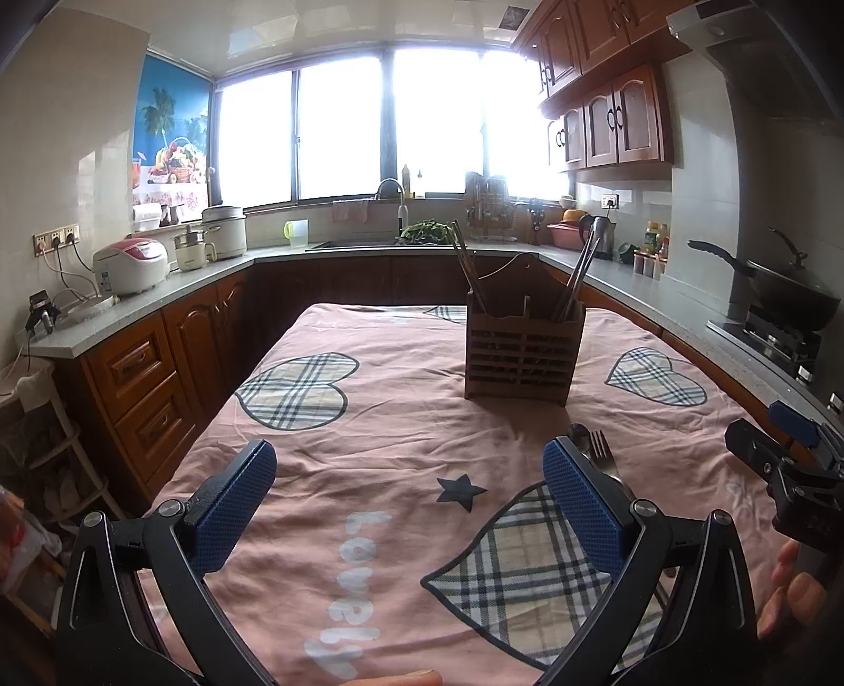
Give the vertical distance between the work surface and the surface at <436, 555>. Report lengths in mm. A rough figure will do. 0 millimetres
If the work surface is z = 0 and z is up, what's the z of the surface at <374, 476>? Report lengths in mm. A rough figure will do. 0 millimetres
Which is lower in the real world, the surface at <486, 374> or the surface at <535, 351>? the surface at <486, 374>
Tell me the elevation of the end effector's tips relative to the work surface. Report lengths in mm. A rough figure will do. 150 millimetres
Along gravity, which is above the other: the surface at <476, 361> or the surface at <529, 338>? the surface at <529, 338>
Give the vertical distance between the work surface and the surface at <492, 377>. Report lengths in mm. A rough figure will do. 29 millimetres
